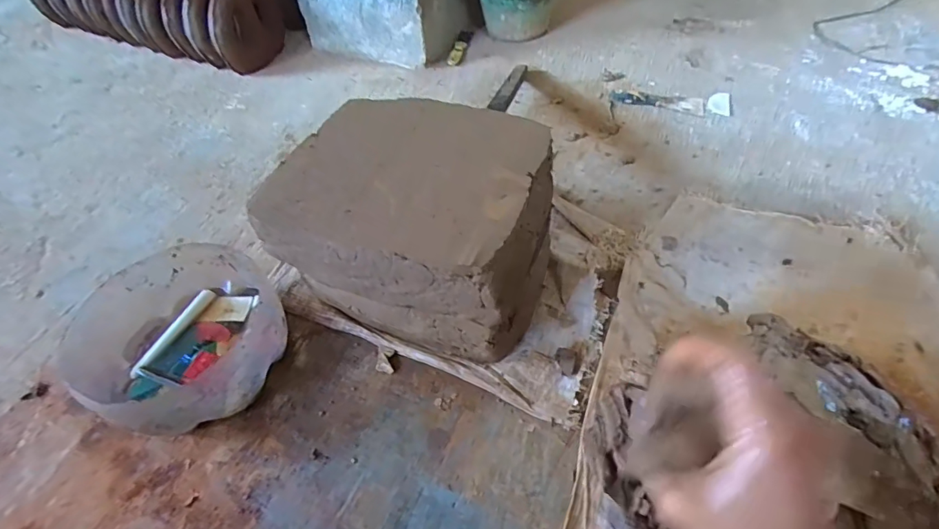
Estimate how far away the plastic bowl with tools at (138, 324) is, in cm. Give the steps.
Opposite edges: (61, 340), (288, 340)
Physical span ≈ 30.6 cm
Apparent span = 288 - 61 = 227 px
Focal length ≈ 470 px
Distance from the camera = focal length · physical span / apparent span = 470 · 30.6 / 227 = 63.4 cm
